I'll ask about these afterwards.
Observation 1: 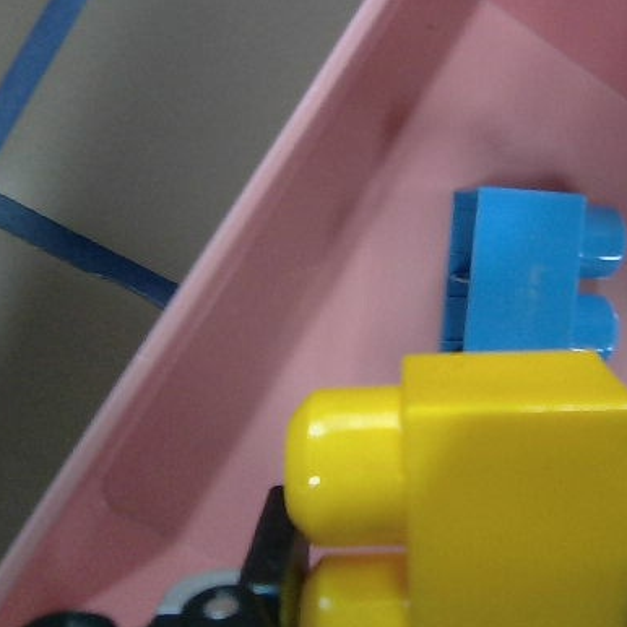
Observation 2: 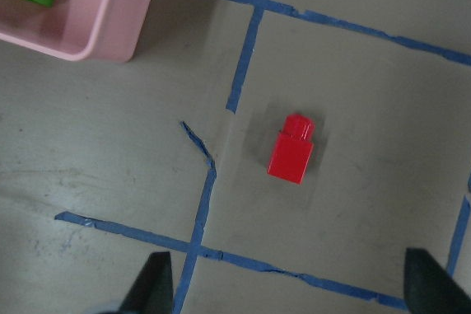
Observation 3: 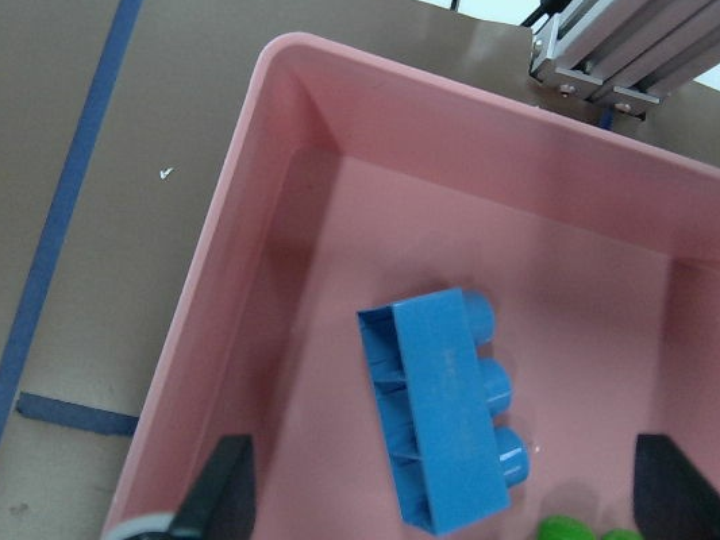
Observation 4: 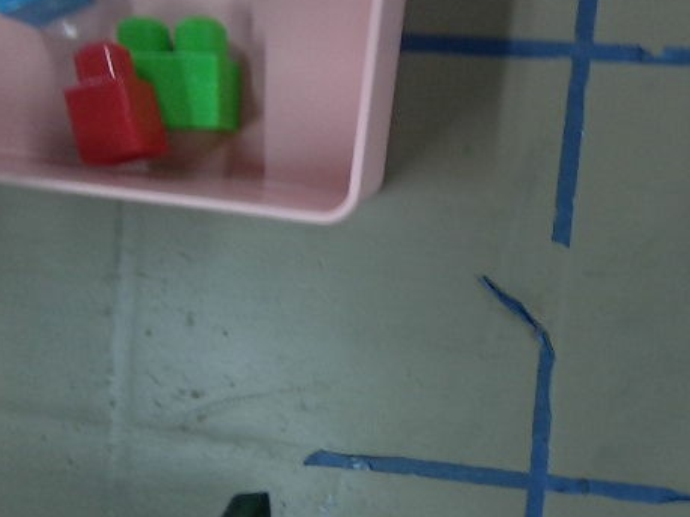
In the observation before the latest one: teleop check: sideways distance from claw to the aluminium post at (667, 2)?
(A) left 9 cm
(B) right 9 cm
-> (B)
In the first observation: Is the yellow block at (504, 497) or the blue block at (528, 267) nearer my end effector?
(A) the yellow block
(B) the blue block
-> (A)
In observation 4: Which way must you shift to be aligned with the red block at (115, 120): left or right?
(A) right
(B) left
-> (B)
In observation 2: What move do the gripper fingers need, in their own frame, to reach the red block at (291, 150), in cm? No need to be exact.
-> right 2 cm, up 1 cm, forward 17 cm
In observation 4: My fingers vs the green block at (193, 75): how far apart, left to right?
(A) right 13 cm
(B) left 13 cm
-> (B)
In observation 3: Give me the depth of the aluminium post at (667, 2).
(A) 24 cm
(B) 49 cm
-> (A)
